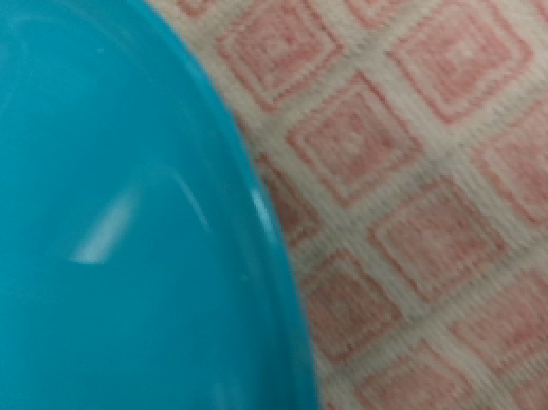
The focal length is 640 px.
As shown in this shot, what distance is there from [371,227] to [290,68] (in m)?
0.03

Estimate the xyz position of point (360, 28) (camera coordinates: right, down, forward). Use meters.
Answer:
(0.015, -0.030, 0.112)

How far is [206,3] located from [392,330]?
2.68 inches

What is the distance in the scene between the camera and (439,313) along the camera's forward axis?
0.12m

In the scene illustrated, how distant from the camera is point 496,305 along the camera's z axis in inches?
4.53

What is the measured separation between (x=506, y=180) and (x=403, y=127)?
0.02m

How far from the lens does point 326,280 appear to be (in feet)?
0.39

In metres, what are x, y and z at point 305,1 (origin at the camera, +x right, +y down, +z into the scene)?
(0.005, -0.035, 0.113)

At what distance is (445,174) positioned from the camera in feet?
0.37

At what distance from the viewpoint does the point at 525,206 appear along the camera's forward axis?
110mm

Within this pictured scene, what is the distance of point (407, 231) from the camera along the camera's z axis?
4.54 inches

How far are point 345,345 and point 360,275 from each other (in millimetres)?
14

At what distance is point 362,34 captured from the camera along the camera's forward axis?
0.367 ft

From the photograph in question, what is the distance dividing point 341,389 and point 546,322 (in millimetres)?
39

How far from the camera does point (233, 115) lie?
4.64 inches

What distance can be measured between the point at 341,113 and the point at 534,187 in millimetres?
34

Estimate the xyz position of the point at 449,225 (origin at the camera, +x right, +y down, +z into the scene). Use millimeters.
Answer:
(31, 4, 114)

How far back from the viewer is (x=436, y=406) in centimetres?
12.0
